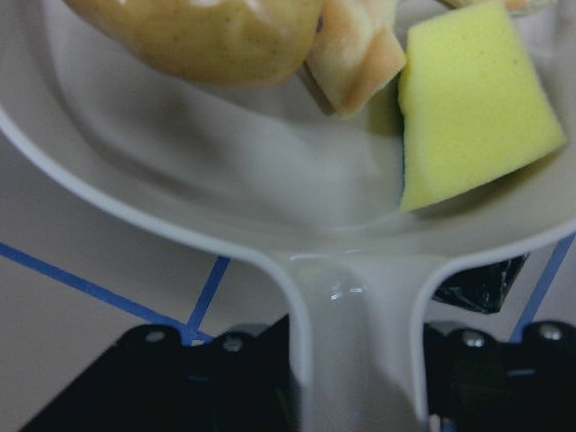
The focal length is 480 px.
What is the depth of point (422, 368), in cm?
10.4
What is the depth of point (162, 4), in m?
0.14
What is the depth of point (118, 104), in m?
0.18
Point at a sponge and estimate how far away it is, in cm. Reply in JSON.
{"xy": [479, 115], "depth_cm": 18.1}
